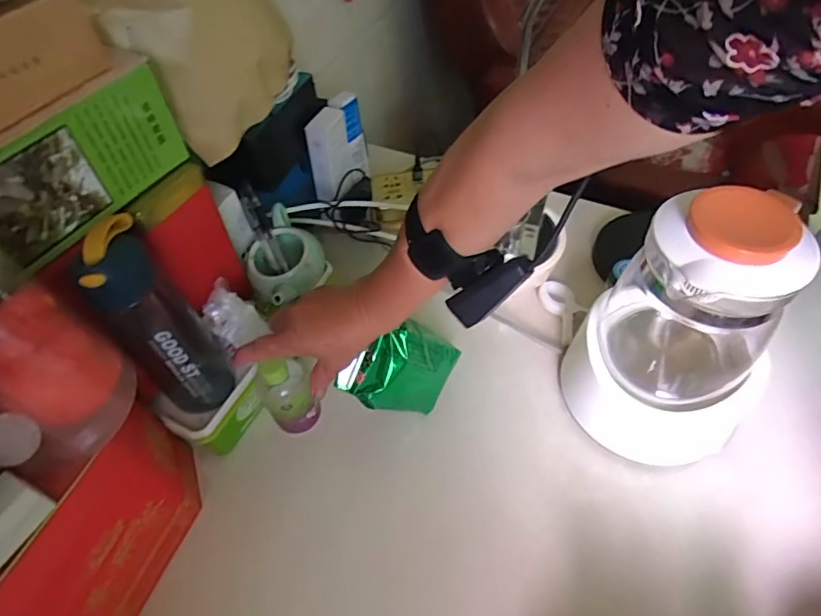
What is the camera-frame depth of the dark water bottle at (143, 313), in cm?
46.3
